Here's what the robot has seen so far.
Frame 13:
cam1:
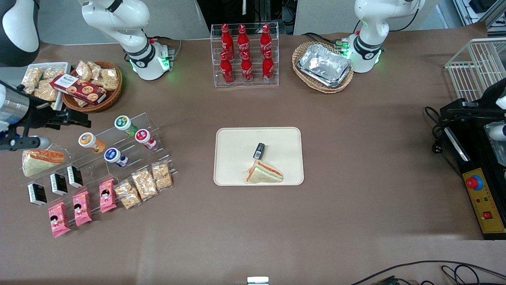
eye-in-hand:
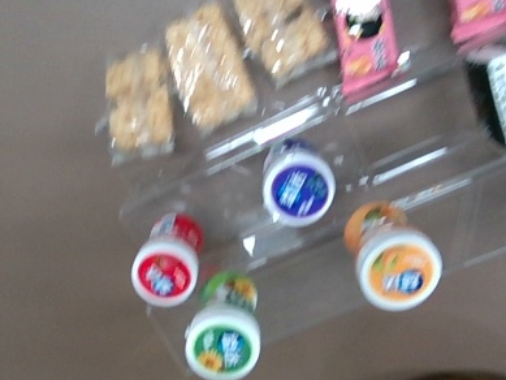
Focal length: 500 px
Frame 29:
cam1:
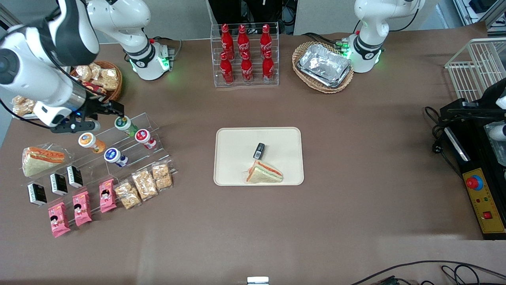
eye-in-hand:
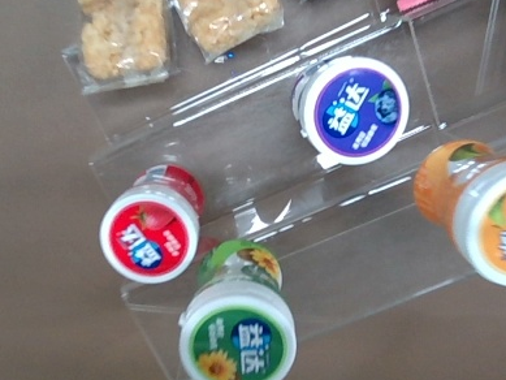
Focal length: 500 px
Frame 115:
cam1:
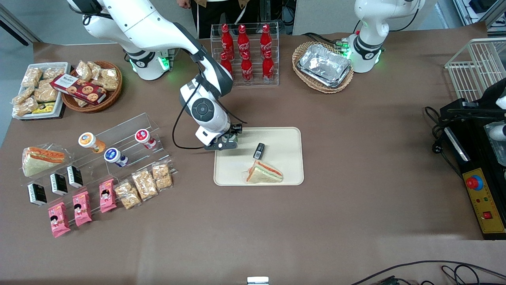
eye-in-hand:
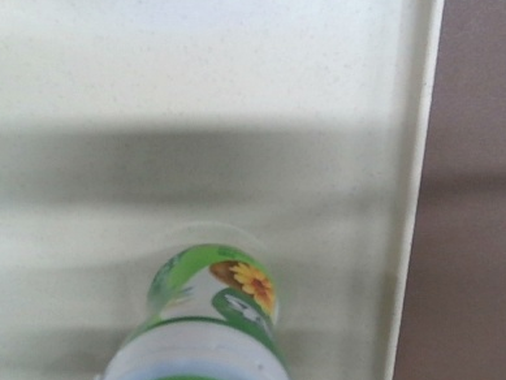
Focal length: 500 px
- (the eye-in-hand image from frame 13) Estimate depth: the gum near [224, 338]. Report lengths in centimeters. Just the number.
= 35.7
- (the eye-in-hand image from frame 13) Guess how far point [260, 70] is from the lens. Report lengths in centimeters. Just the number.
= 52.9
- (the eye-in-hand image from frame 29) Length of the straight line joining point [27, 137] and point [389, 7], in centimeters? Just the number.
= 31.8
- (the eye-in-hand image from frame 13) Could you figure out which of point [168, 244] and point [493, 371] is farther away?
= point [493, 371]
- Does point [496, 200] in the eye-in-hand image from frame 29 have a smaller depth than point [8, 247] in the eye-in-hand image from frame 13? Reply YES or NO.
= YES
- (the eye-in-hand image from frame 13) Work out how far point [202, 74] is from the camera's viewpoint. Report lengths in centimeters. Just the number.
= 49.6
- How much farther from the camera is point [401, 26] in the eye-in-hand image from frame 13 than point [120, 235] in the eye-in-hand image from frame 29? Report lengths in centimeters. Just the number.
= 24.0
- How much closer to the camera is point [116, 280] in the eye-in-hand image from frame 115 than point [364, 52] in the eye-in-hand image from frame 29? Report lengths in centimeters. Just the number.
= 21.3
